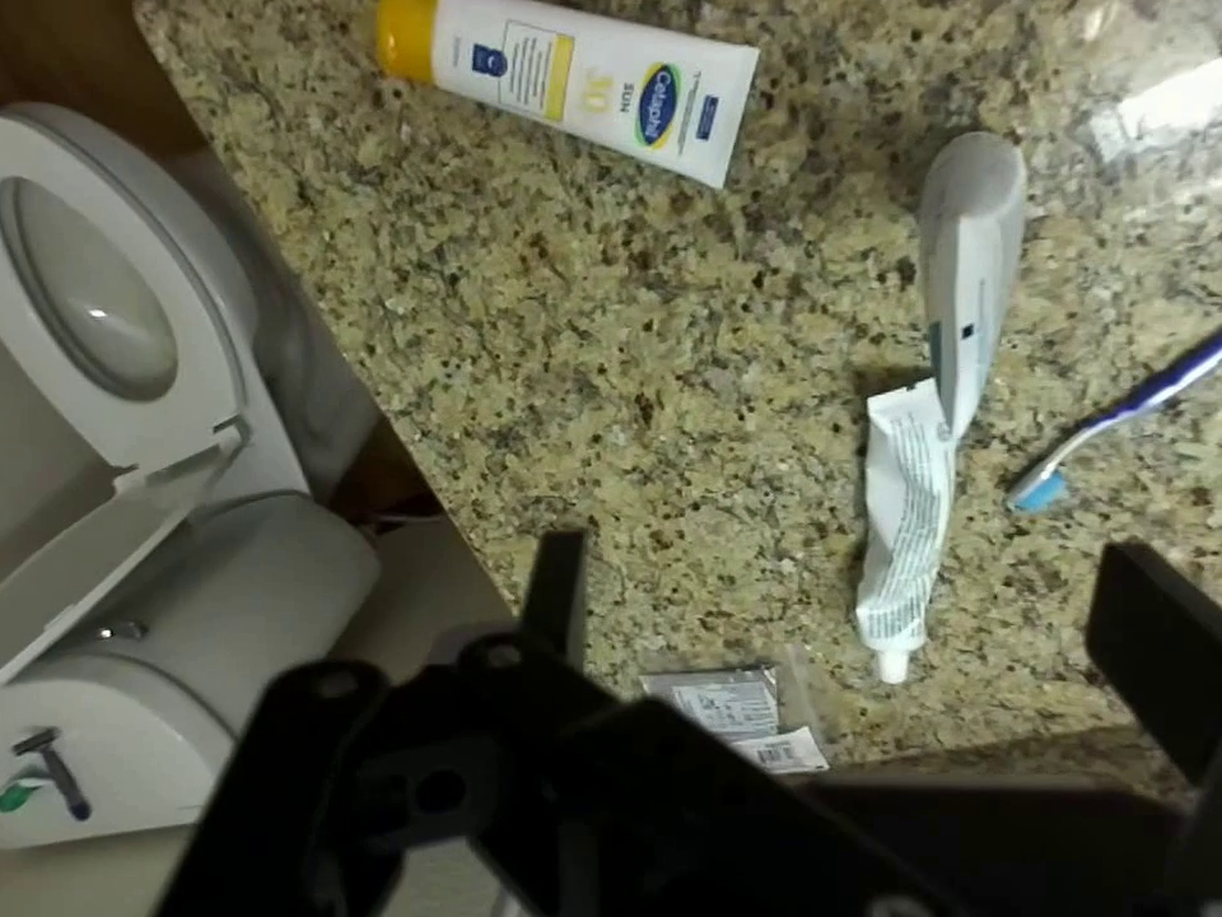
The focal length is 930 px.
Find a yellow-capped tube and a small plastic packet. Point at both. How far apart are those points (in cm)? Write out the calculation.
Yellow-capped tube: pixel (592, 84), depth ~ 39.9 cm
Small plastic packet: pixel (740, 706), depth ~ 55.8 cm
Offset across the image ~ 31.6 cm
Depth offset = 55.8 - 39.9 = 15.9 cm
Straight-line distance = sqrt(offset across the image**2 + depth offset**2) = sqrt(31.6**2 + 15.9**2) = 35.4 cm
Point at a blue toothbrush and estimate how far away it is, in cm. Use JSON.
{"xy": [1209, 350], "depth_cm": 38.6}
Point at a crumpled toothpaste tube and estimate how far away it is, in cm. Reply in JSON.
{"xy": [908, 522], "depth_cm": 44.2}
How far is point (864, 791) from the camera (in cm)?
9.6
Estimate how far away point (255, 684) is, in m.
0.955
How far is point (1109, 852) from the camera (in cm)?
8.6
